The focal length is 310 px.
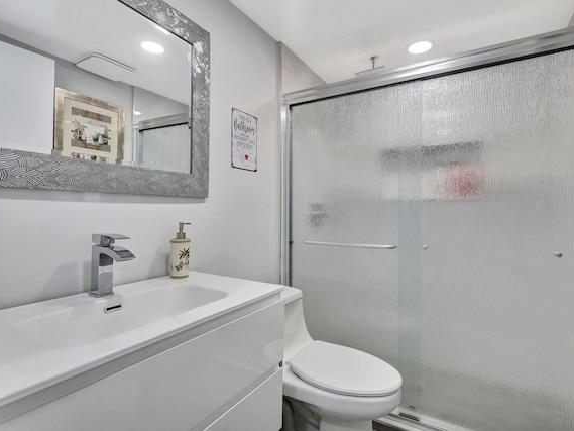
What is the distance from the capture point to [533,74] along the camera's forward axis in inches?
48.7

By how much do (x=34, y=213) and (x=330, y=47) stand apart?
5.82ft

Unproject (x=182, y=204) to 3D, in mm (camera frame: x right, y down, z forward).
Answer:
(-433, -46, 1282)

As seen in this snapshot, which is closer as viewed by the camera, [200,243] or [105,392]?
[105,392]

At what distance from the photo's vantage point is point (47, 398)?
1.56 ft

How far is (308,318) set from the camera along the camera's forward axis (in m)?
1.82

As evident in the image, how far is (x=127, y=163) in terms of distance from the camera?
1071 millimetres

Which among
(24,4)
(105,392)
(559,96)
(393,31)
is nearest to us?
(105,392)

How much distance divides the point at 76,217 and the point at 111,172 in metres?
0.18

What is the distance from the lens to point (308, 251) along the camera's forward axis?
183 centimetres

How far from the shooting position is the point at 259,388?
927 mm

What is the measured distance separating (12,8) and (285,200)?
1.37 meters

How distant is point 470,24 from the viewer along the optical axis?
5.43 ft

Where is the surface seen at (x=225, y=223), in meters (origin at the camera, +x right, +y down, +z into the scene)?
(-0.30, 0.04, 1.50)

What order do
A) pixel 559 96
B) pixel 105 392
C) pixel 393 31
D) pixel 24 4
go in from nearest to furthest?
pixel 105 392
pixel 24 4
pixel 559 96
pixel 393 31

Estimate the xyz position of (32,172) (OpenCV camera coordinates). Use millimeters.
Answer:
(-680, -116, 839)

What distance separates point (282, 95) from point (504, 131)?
1.19m

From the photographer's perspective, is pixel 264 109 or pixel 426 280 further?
pixel 264 109

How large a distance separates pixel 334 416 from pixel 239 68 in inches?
64.7

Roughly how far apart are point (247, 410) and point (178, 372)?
1.06 ft

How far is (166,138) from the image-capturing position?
1213 mm

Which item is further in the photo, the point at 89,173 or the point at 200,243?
the point at 200,243

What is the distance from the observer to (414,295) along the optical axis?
1.49 meters
